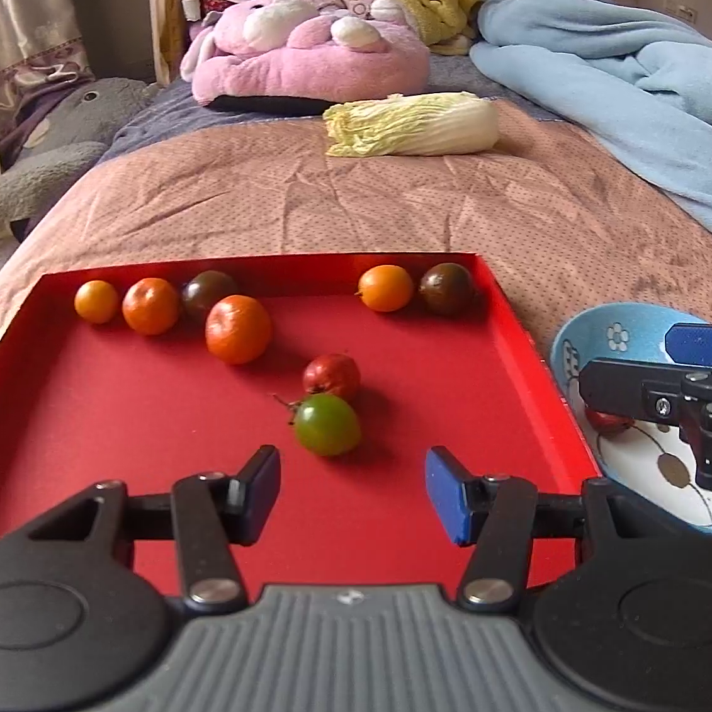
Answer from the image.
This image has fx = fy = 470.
To fit around the green tomato, the fingers should spread 3.1 cm.
Relative to the camera, the blue blanket seen at <655, 104> sits at a depth of 46.7 cm.
